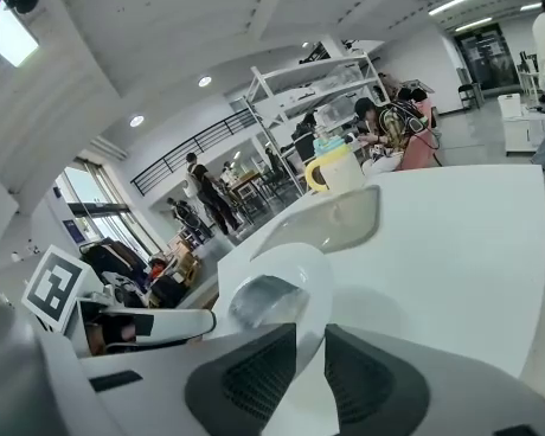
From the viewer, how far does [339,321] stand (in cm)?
18.0

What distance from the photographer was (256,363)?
0.219 feet

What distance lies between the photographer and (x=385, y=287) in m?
0.175

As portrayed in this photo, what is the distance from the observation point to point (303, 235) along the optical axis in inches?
17.30

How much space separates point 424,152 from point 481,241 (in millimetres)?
1739

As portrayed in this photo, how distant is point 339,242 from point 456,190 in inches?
9.50

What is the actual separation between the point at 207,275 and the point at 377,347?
264.1 cm

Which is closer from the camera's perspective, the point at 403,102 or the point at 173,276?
the point at 403,102

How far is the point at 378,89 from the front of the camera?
226.7 centimetres

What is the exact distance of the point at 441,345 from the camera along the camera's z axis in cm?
8.4

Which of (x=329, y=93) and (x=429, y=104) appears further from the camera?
(x=329, y=93)

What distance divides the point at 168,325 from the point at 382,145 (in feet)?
6.323

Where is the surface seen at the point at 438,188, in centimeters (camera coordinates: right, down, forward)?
(30.6, -6.5, 24.8)

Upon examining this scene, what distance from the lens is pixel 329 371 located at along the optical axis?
80 mm

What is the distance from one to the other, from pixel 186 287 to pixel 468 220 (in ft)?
9.310

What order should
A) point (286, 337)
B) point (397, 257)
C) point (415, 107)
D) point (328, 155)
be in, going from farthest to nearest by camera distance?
point (415, 107) → point (328, 155) → point (397, 257) → point (286, 337)

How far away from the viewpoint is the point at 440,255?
0.499ft

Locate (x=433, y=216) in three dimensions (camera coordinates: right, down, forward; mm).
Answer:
(245, -9, 209)

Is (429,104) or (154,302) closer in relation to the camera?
(429,104)

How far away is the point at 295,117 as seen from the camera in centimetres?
221.1

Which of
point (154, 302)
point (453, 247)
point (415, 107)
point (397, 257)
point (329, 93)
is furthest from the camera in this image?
point (154, 302)

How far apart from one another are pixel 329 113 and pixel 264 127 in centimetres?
90.5

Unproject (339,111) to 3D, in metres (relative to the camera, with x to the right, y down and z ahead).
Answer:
(0.839, -1.470, 2.170)
